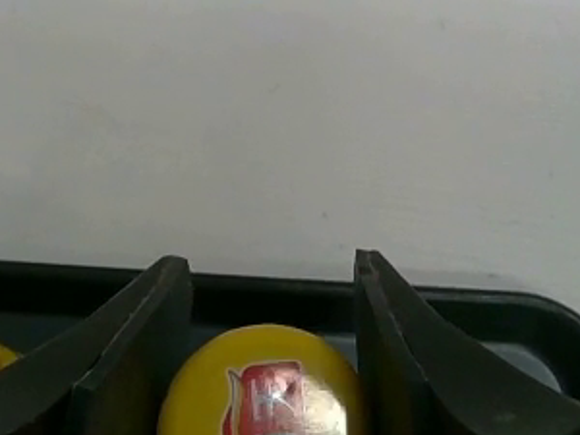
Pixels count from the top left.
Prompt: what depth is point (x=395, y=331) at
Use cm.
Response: It's 10.2 cm away.

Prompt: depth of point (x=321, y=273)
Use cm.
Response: 32.9 cm from the camera.

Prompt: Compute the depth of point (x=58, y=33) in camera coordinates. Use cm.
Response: About 37.9 cm.

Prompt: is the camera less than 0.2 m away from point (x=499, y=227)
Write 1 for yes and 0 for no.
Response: 0

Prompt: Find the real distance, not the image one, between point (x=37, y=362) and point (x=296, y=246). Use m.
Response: approx 0.243 m

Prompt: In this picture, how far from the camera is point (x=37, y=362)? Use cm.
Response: 9.4 cm or so.

